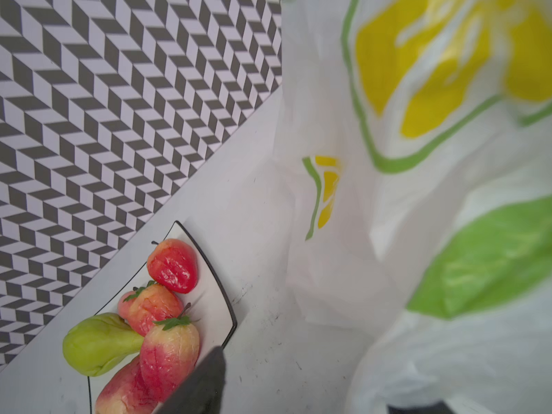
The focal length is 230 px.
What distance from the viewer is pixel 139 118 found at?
43.5 centimetres

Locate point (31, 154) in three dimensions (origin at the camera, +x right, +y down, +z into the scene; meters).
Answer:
(-0.363, -0.071, 0.391)

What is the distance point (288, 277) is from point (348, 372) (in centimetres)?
10.3

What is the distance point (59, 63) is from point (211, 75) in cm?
20.6

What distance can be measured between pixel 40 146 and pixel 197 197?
8.95 inches

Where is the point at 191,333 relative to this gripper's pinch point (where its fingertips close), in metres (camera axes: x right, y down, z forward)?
(-0.098, 0.071, 0.160)

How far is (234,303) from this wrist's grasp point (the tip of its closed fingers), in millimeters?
208

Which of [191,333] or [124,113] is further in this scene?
[124,113]

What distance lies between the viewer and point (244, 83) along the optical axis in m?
0.490

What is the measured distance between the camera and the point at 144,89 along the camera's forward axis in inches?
16.53

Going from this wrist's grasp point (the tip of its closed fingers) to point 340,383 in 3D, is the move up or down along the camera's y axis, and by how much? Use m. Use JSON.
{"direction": "down", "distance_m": 0.088}

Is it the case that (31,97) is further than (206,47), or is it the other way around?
(206,47)

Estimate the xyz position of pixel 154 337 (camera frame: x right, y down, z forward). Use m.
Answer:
(-0.123, 0.126, 0.240)

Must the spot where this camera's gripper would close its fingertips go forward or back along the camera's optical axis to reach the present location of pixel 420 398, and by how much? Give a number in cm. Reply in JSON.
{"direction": "back", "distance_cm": 3.1}

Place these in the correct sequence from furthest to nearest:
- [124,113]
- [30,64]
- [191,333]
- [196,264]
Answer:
1. [124,113]
2. [30,64]
3. [196,264]
4. [191,333]

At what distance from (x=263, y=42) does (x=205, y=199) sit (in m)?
0.306

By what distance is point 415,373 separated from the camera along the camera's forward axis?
60 mm

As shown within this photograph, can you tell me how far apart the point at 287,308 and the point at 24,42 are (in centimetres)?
45.2

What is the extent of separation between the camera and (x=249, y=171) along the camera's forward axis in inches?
15.83

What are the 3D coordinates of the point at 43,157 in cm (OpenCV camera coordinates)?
(-35.4, -6.8, 39.9)

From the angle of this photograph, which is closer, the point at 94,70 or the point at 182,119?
the point at 94,70

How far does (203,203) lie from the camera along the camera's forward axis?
42.0cm

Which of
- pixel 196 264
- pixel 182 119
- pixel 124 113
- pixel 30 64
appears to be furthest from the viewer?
pixel 182 119

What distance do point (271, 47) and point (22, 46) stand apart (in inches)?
14.17

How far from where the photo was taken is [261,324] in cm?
25.2

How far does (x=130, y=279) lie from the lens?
1.333 ft

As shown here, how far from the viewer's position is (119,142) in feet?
1.429
